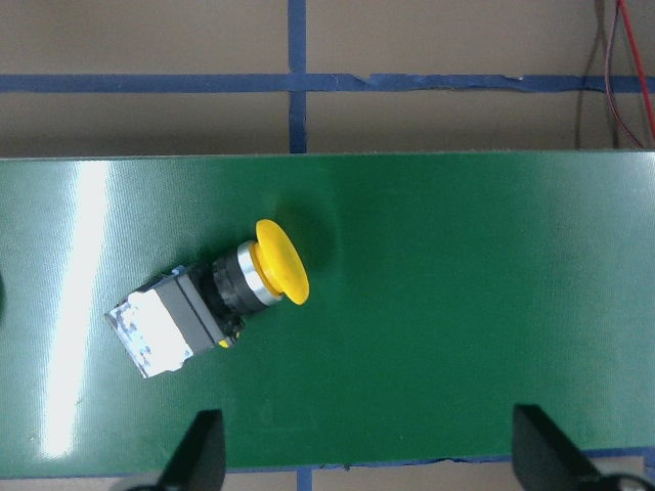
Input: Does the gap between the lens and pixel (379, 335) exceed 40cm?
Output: No.
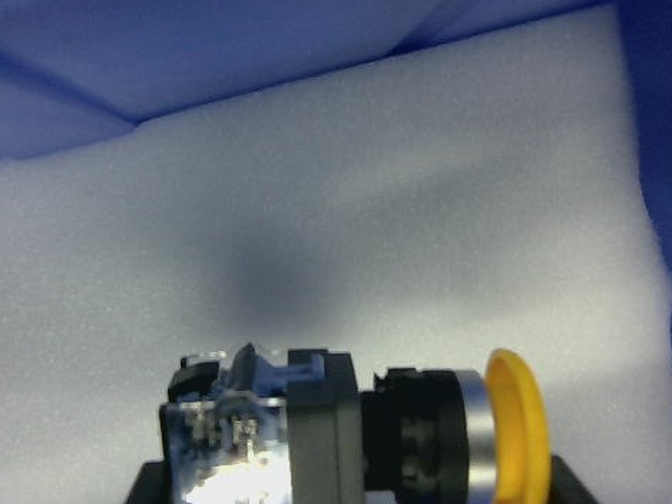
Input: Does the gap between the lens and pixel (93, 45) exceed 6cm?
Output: Yes.
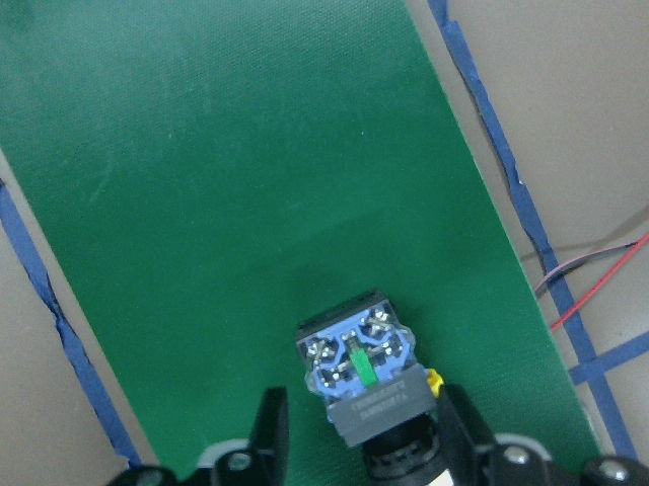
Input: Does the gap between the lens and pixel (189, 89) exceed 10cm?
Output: Yes.
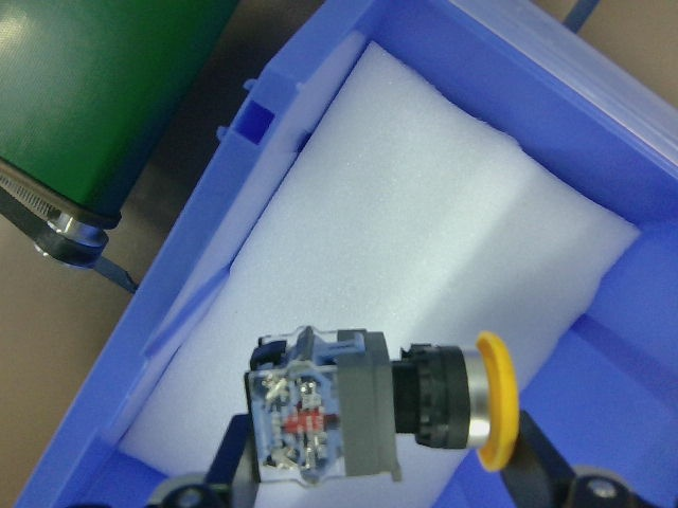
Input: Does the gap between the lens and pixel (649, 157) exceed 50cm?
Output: No.
